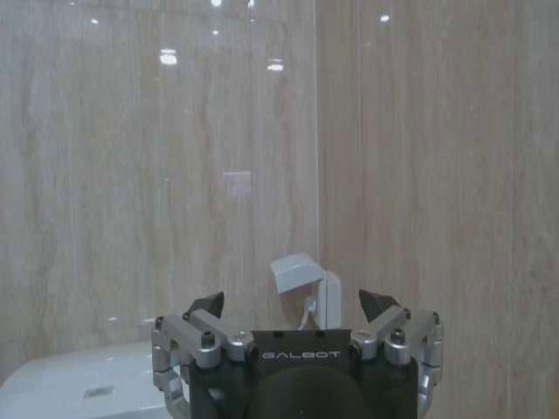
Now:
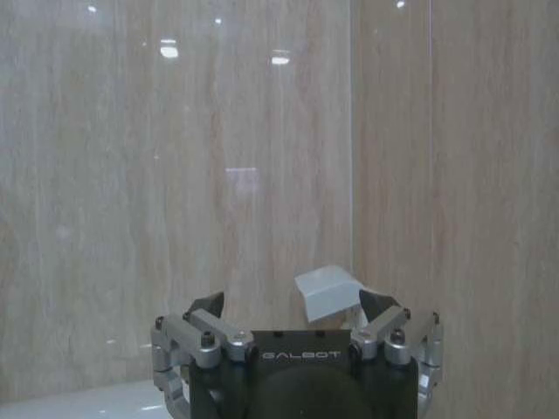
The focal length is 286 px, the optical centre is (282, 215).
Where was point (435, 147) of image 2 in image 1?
[364, 164]
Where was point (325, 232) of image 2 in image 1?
[296, 228]
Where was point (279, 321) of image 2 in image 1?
[259, 298]
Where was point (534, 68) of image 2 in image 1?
[407, 118]
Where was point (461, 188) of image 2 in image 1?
[377, 194]
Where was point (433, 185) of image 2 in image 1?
[363, 191]
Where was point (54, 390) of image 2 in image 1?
[84, 349]
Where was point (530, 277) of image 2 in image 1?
[406, 251]
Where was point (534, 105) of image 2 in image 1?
[408, 141]
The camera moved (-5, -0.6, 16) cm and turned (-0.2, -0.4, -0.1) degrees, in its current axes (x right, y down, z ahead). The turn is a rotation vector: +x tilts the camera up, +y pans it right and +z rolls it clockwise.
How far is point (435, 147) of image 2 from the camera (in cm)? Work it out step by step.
Match in image 1: (364, 164)
Lens distortion: small, but non-square pixels can throw off triangulation
Depth by eye ≈ 40.1 cm
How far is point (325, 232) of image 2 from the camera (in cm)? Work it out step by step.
Match in image 1: (296, 228)
Lens distortion: small
Corrected for the turn = (296, 228) rotated by (0.2, 0.4, 0.1) degrees = (298, 227)
Disparity in x = 298 - 325 = -27 px
Pixels from centre = 298 - 282 = 16 px
Depth = (focal length · move right - pixels from centre · move ahead) / disparity = (286 · (-5) - 16 · 16) / (-27) = (-1430 - 256) / (-27) = -1686 / (-27) = 62.4 cm
